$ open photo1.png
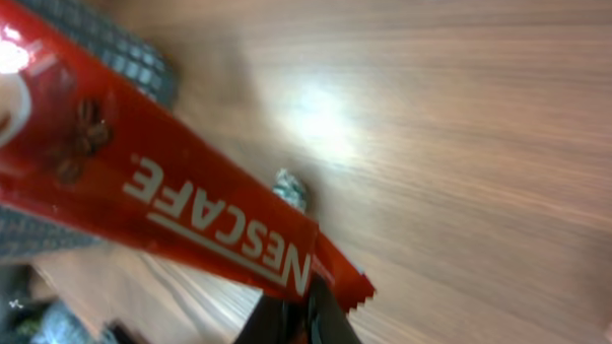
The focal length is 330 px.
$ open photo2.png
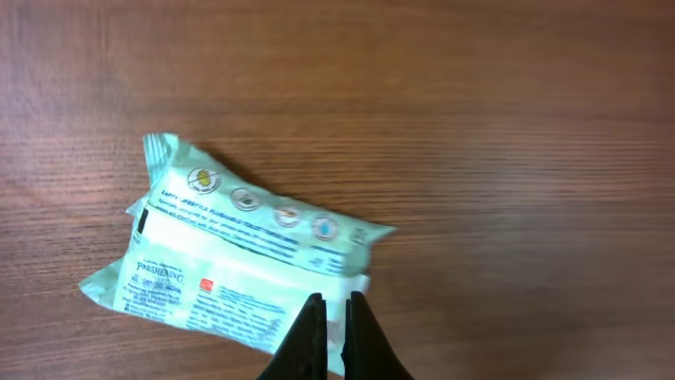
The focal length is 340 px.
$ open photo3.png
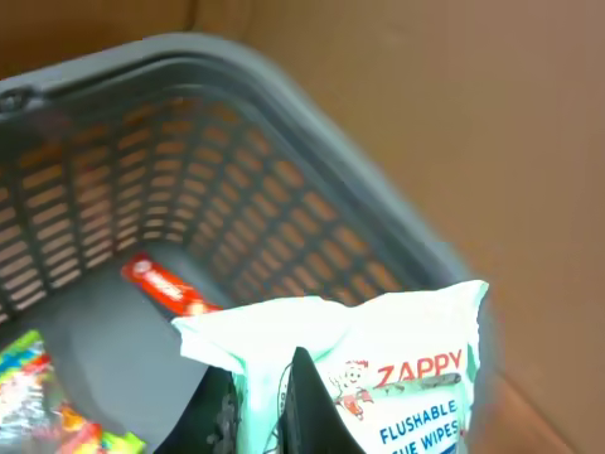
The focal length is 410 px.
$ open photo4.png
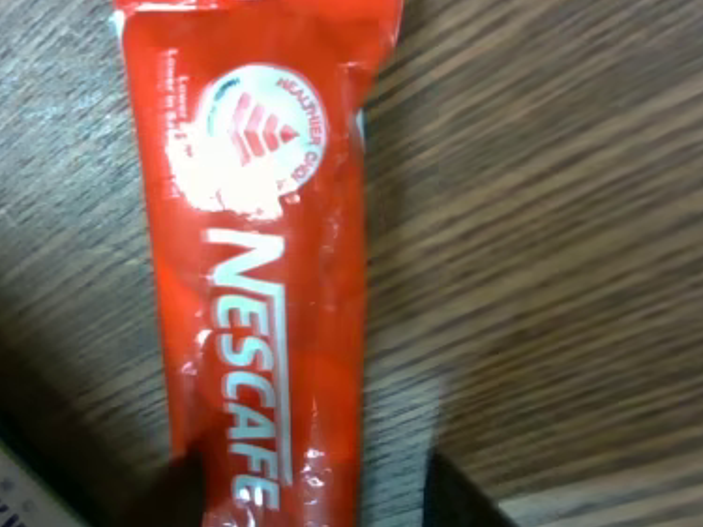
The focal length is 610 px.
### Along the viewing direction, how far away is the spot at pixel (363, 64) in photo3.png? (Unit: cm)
52.0cm

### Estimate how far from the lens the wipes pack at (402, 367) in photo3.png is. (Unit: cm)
11.2cm

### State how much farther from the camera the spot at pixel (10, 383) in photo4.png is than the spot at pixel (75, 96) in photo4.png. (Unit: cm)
2.3cm

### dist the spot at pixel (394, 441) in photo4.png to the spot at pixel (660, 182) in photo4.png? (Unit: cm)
5.3cm

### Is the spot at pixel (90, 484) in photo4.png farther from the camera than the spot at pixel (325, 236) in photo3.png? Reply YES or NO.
NO

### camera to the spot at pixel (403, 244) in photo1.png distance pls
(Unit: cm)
31.0cm

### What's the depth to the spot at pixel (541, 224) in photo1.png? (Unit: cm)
25.6cm

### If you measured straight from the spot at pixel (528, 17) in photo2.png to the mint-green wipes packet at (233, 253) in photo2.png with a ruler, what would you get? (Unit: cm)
21.8cm

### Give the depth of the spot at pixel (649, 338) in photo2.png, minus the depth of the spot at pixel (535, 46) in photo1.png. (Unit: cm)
-5.2cm

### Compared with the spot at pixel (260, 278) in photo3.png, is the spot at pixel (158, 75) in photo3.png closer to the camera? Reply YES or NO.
YES

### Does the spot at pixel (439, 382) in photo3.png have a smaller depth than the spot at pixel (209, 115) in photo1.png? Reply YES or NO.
YES

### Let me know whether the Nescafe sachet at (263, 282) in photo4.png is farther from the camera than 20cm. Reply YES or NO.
NO

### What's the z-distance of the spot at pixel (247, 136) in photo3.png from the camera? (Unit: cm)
28.3cm

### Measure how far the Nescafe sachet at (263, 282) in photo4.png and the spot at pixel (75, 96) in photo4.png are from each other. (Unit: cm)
3.9cm

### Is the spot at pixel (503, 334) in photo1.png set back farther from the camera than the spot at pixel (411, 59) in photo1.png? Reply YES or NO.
NO

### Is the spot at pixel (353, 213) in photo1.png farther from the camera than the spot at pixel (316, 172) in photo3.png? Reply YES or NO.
YES

